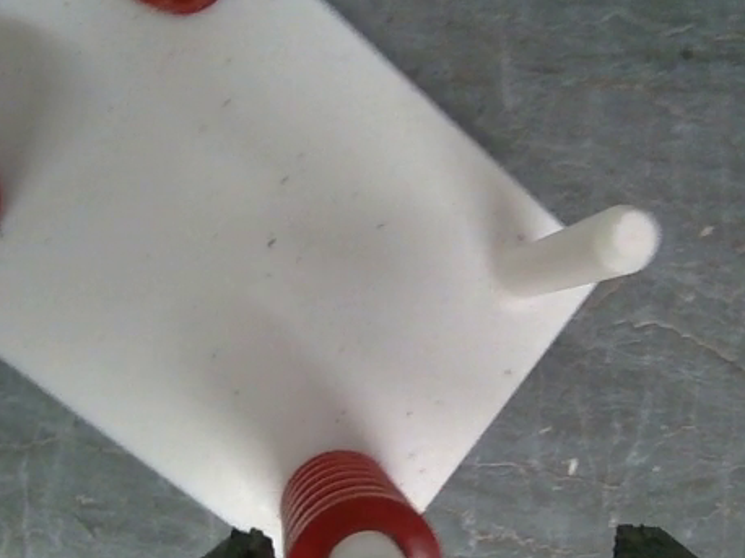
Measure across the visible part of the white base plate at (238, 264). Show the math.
Real span ≈ 12.4 cm
Opposite edges: (80, 413), (362, 39)
Span in pixels = sqrt((362 - 80)^2 + (413 - 39)^2) = 468 px
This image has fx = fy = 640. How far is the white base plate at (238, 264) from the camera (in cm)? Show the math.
Distance from the camera = focal length * real span / span in pixels = 640 * 12.4 / 468 = 17.0 cm
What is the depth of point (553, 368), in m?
0.199
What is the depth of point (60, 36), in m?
0.154
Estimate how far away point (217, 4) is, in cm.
16.4
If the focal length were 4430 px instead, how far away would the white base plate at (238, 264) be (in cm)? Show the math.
Distance from the camera = focal length * real span / span in pixels = 4430 * 12.4 / 468 = 117.4 cm
